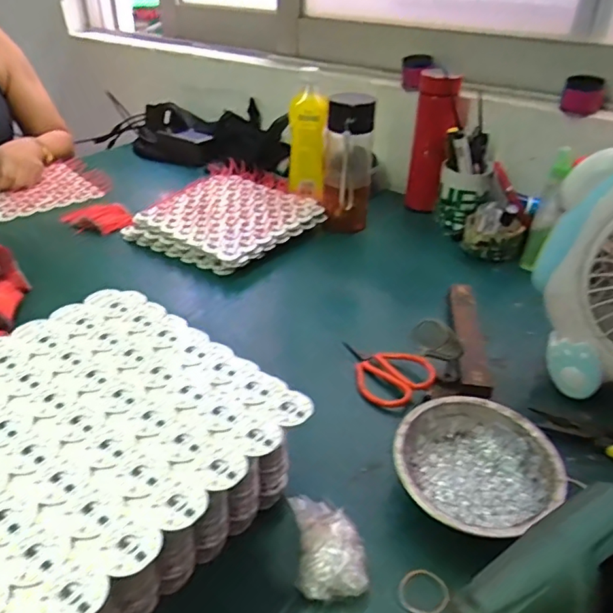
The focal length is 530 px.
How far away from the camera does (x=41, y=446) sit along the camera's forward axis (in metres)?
0.310

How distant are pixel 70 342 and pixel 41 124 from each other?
3.035ft

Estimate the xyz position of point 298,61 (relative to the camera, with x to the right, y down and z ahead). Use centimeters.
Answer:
(-1.6, -48.3, 103.7)

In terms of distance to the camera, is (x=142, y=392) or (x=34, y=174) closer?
(x=142, y=392)

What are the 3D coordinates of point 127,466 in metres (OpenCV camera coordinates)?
(-0.102, 0.092, 0.300)

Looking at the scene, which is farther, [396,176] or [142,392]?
[396,176]

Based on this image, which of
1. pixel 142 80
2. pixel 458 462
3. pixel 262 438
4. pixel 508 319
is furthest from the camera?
pixel 142 80

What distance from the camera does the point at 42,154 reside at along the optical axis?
3.376ft

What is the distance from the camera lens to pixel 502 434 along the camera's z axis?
1.486ft

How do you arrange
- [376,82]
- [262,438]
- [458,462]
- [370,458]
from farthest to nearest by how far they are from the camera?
[376,82], [370,458], [458,462], [262,438]

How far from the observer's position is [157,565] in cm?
34.6

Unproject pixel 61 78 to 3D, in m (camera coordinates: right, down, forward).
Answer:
(-0.625, -0.582, 1.342)

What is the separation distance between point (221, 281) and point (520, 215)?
0.426m

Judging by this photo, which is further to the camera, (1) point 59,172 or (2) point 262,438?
(1) point 59,172

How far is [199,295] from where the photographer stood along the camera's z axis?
2.469ft

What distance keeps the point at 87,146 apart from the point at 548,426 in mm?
1177

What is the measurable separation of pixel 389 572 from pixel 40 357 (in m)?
0.295

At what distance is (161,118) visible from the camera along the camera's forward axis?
1.140m

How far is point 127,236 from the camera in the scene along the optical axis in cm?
80.5

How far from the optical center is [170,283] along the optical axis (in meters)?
0.768

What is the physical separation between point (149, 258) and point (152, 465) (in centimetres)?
53.8

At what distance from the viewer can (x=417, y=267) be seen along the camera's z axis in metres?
0.774

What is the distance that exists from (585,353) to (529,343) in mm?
87
